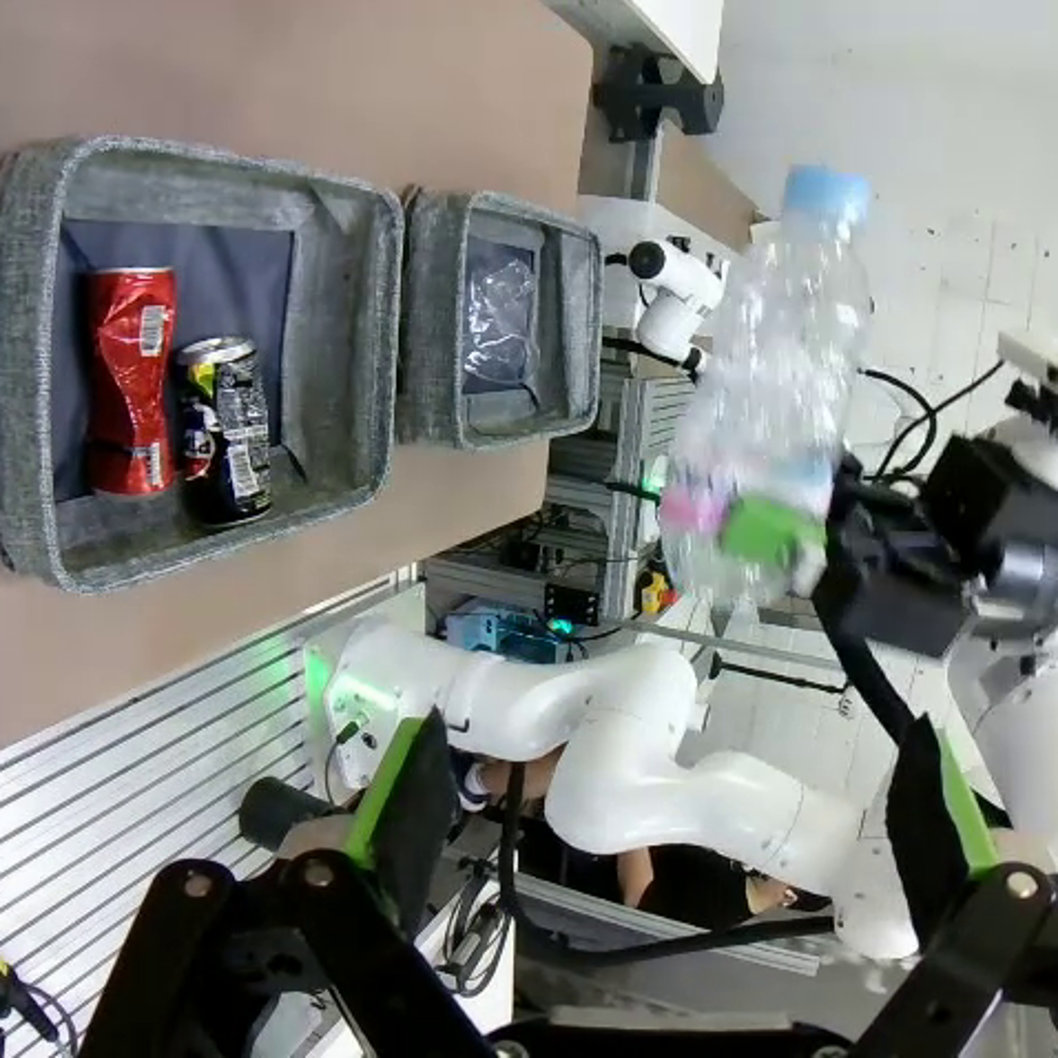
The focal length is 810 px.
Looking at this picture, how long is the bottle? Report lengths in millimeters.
Approx. 166mm.

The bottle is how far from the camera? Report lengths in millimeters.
Approx. 285mm.

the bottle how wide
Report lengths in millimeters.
Approx. 53mm.

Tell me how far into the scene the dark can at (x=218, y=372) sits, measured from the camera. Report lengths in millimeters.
Approx. 425mm.

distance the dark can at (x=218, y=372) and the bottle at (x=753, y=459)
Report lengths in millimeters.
Approx. 328mm.

